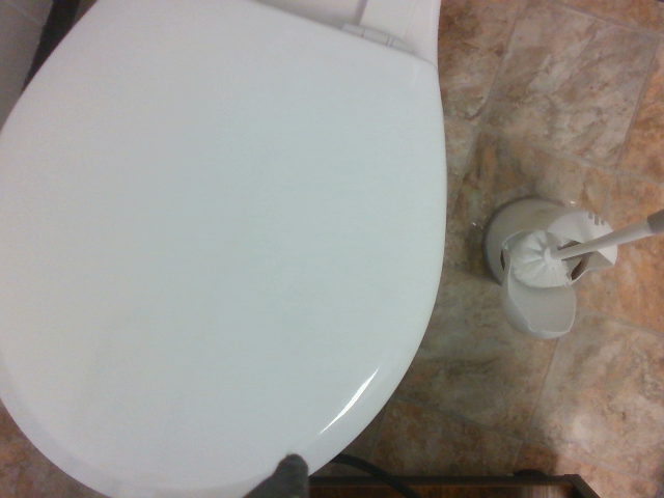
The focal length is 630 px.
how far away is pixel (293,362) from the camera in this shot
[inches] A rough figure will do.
Roughly 11 in.
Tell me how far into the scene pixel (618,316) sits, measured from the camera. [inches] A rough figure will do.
Roughly 25 in.
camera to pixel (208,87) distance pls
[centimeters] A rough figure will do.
Roughly 30 cm.
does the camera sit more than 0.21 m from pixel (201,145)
Yes.
